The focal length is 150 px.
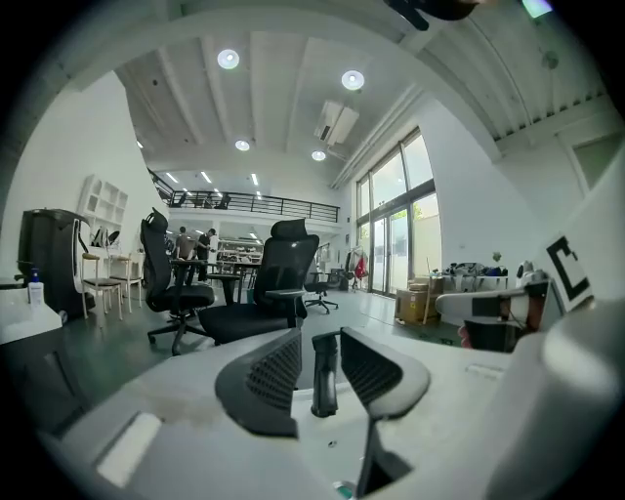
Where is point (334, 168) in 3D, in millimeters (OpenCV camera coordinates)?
(731, -3875, 5975)

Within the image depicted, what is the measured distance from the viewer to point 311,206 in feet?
19.988

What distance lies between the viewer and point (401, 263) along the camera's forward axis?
132.74 inches

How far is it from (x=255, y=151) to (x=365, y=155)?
14.363ft

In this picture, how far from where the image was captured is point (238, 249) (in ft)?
18.233

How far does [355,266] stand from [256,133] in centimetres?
618.3

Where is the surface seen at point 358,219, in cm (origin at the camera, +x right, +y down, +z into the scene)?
(153.3, -136.0, 533.7)

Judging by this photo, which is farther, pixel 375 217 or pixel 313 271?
pixel 375 217

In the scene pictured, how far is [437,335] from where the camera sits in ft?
4.541

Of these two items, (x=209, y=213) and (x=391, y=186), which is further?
(x=209, y=213)

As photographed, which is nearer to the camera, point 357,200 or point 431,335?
point 431,335

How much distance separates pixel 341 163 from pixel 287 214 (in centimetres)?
312.7

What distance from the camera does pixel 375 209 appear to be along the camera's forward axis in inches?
171.41

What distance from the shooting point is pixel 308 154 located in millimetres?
5509

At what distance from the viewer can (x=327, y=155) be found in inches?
205.65

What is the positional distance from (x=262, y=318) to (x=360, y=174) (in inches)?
225.96

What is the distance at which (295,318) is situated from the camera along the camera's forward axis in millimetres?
703

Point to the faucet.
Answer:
(324, 382)
